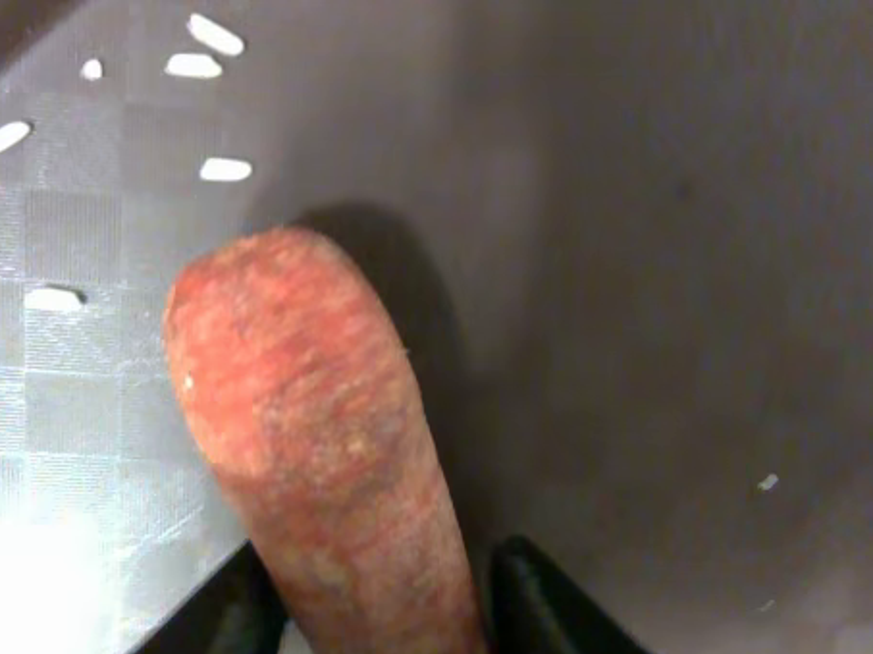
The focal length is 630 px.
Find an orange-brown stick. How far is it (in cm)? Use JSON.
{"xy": [295, 386], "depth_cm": 6.5}
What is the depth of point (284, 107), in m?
0.08
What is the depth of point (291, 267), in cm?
6.7
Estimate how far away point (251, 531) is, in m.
0.07
